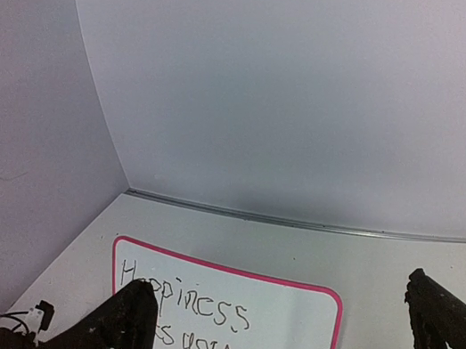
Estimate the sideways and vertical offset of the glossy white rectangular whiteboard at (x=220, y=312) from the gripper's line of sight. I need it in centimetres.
Left 7.7 cm, down 26.3 cm
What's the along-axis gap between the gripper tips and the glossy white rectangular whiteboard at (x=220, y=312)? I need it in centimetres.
16.0 cm
